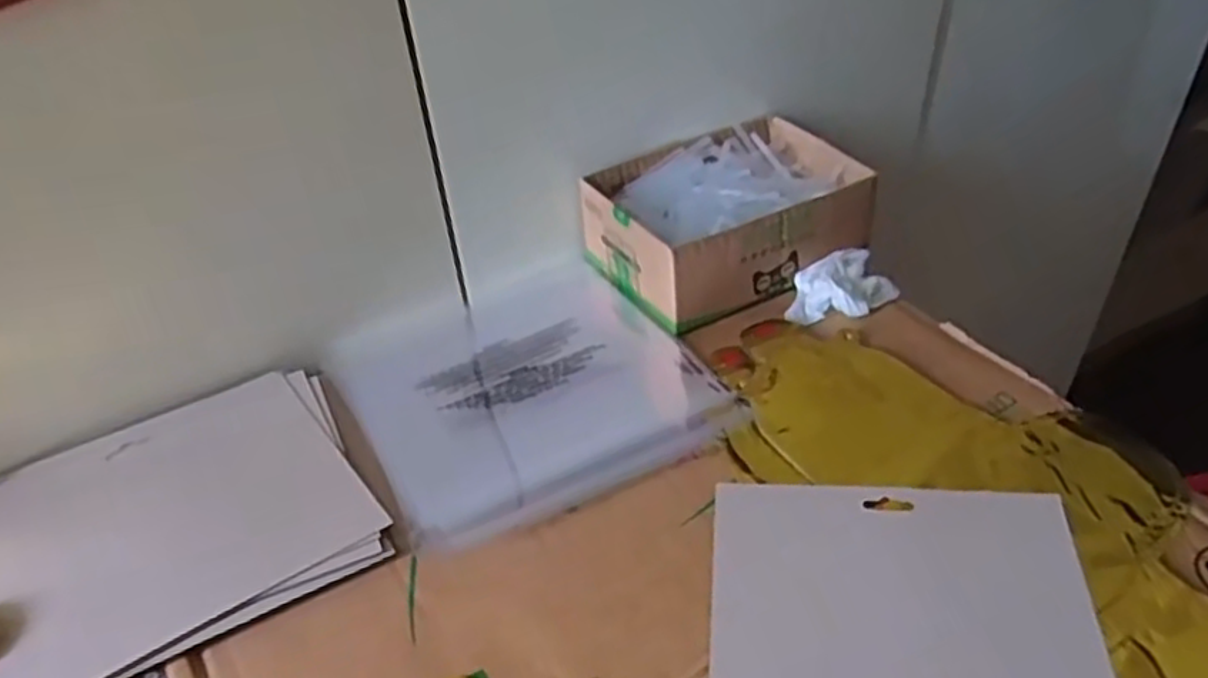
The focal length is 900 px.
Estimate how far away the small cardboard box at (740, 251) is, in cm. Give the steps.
Opposite edges: (597, 270), (868, 166)
Real size ≈ 21.9 cm
Size in the image = sqrt((868 - 597)^2 + (270 - 166)^2) = 290 px
Distance from the camera = focal length * real size / size in the image = 900 * 21.9 / 290 = 68.0 cm
